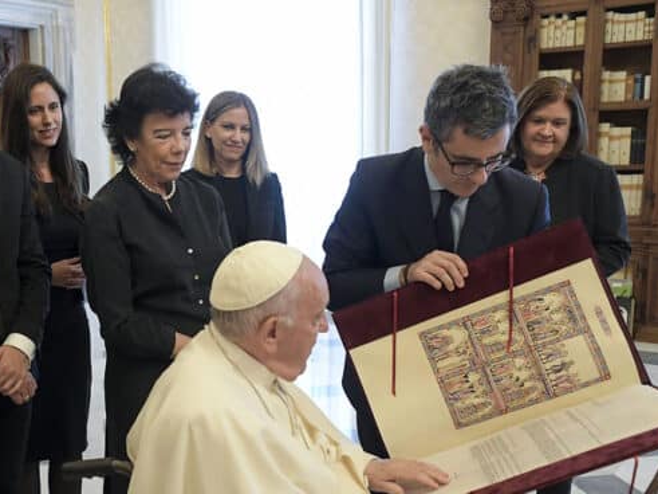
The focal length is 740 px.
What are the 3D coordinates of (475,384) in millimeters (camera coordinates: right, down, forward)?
(282, 266, 1439)

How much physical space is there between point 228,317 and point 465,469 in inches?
19.5

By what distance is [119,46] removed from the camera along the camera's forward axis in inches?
256

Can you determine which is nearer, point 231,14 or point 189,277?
point 189,277

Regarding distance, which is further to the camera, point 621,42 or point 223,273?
point 621,42

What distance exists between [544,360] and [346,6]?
520cm

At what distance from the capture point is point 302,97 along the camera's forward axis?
249 inches

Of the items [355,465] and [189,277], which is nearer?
[355,465]

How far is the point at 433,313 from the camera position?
57.6 inches

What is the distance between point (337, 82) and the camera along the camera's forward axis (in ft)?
20.5

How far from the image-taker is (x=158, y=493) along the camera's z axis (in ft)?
3.98

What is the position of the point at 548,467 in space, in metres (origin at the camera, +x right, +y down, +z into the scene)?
(0.35, 0.35, 1.20)

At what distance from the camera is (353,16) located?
6.12 m

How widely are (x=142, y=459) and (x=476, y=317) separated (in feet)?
2.22

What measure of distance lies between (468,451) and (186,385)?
536 mm

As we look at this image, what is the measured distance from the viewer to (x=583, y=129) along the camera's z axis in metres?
2.51

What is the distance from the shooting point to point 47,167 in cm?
254

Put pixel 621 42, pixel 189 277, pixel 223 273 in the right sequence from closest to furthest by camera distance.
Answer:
pixel 223 273 < pixel 189 277 < pixel 621 42

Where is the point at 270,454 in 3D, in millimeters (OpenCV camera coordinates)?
(-99, 348, 1233)

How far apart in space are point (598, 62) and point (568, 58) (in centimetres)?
38

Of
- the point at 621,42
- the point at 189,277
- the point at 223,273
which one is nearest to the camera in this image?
the point at 223,273

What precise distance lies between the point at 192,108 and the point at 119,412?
0.83 meters

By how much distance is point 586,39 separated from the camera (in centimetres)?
535
